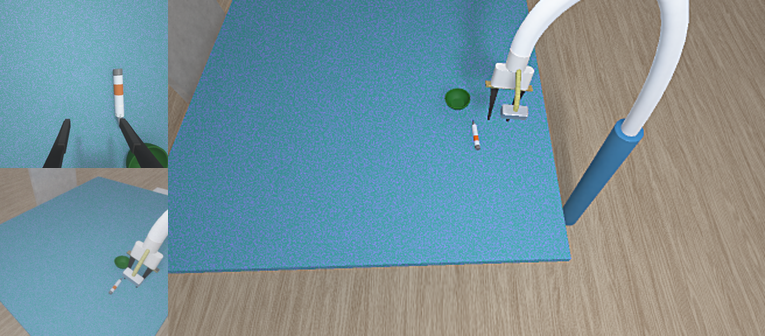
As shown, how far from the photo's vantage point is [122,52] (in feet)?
0.584

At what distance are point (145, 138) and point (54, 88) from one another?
0.216 metres

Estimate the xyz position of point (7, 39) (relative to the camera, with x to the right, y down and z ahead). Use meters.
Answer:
(-0.115, -0.067, 0.146)

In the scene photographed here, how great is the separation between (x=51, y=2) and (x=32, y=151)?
0.251 metres

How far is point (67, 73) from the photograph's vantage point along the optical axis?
0.167 m

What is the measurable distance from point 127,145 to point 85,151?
0.089m

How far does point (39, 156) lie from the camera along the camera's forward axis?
177mm

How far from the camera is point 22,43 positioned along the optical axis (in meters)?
0.150

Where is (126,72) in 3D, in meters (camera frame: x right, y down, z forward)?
(0.080, -0.023, 0.184)

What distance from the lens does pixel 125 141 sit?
203 mm

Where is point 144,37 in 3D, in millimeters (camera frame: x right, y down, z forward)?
(111, -85, 181)

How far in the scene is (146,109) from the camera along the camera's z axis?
202 millimetres

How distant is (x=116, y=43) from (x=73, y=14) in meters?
0.086

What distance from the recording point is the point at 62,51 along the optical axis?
16.1 centimetres

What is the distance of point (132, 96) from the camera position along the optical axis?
0.193 m

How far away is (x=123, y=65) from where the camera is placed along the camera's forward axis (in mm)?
181

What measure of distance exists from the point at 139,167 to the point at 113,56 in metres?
0.237
